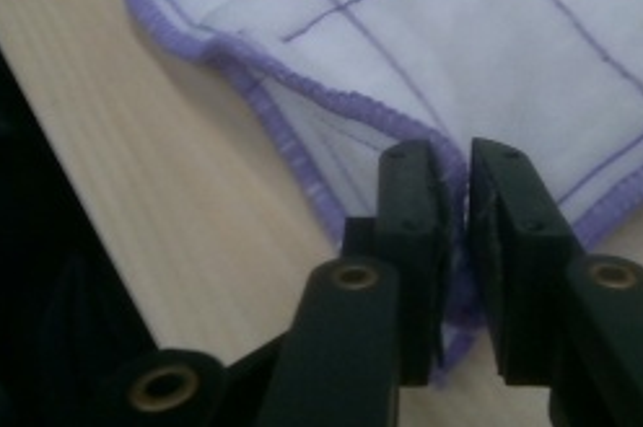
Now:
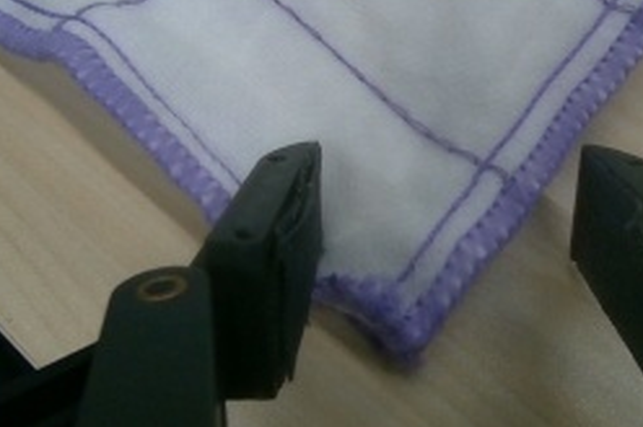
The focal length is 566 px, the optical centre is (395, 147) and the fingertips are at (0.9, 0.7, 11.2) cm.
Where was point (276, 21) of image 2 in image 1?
[389, 77]
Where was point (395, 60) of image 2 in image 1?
[474, 127]
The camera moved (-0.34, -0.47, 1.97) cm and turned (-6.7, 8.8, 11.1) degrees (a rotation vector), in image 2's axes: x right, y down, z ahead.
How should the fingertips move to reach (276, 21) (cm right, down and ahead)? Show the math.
Same point in image 1: (389, 77)
Lens distortion: small
Without the rotation = (389, 77) rotated by (6.7, -8.8, -11.1) degrees = (280, 18)
Disparity in x = 280 - 276 = 4 px, too small to triangulate
Estimated depth: about 12.6 cm
Right of the camera = (x - centre x) * depth / focal length = (276 - 395) * 12.6 / 566 = -2.6 cm
Down from the camera = (y - centre y) * depth / focal length = (21 - 147) * 12.6 / 566 = -2.8 cm
Offset = (right, down, depth) - fingertips = (-2.6, -2.8, 12.6) - (0.9, 0.7, 11.2) = (-3.5, -3.5, 1.4) cm
Between the fingers? no
